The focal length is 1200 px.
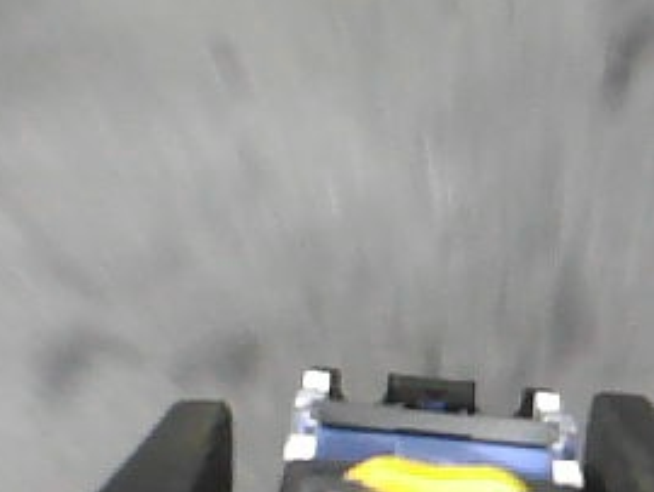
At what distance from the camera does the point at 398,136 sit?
11.85 inches

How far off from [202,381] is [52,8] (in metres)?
0.119

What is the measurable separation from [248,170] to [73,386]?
66mm

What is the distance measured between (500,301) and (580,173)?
4.0cm

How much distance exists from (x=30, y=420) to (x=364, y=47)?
0.408 ft

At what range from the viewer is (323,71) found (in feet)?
1.026

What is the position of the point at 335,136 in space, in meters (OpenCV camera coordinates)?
(0.002, -0.028, 0.303)

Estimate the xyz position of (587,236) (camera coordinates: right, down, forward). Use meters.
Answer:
(0.062, -0.002, 0.284)

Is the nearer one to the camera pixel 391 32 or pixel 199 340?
pixel 199 340

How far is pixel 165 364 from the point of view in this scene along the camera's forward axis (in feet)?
0.928

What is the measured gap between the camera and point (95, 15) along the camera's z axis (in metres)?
0.329

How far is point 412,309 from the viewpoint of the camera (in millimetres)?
281

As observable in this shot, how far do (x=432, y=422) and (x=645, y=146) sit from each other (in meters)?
0.198

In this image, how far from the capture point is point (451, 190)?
0.293m

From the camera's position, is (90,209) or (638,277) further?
(90,209)

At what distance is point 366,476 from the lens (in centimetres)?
10.4

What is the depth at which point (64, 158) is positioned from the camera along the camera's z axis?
1.019 feet

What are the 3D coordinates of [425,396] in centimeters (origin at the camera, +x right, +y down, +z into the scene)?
(1.1, 1.6, 13.0)

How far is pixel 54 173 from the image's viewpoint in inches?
12.17

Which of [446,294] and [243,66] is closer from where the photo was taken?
[446,294]
